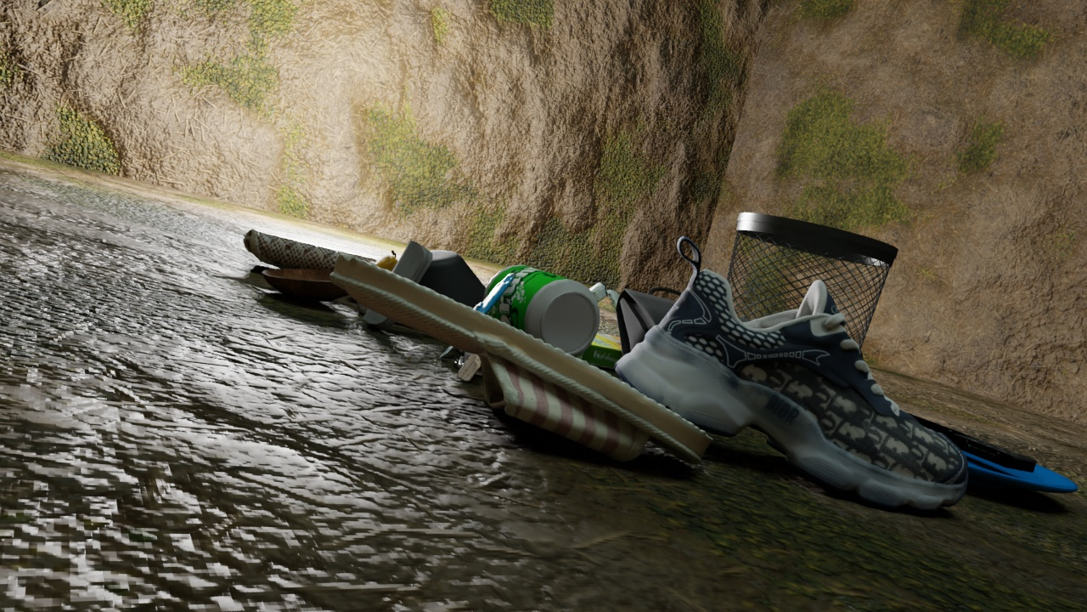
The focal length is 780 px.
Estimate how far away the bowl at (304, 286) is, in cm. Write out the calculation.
Edge pixels: (269, 284), (343, 290)
Real size parallel to the image plane ~ 7.7 cm
Apparent size = sqrt((343 - 269)**2 + (290 - 284)**2) = 74 px
Depth = focal length * real size / apparent size = 780 * 7.7 / 74 = 81.2 cm
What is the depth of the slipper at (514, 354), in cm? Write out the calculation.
Edge pixels: (330, 276), (699, 457)
Real size parallel to the image plane ~ 26.2 cm
Apparent size = sqrt((699 - 330)**2 + (457 - 276)**2) = 411 px
Depth = focal length * real size / apparent size = 780 * 26.2 / 411 = 49.7 cm
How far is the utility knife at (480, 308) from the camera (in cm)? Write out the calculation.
Edge pixels: (509, 273), (443, 359)
Real size parallel to the image plane ~ 10.6 cm
Apparent size = sqrt((509 - 443)**2 + (359 - 273)**2) = 108 px
Depth = focal length * real size / apparent size = 780 * 10.6 / 108 = 76.6 cm
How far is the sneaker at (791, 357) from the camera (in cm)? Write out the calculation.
Edge pixels: (624, 344), (963, 495)
Real size parallel to the image plane ~ 27.2 cm
Apparent size = sqrt((963 - 624)**2 + (495 - 344)**2) = 371 px
Depth = focal length * real size / apparent size = 780 * 27.2 / 371 = 57.2 cm
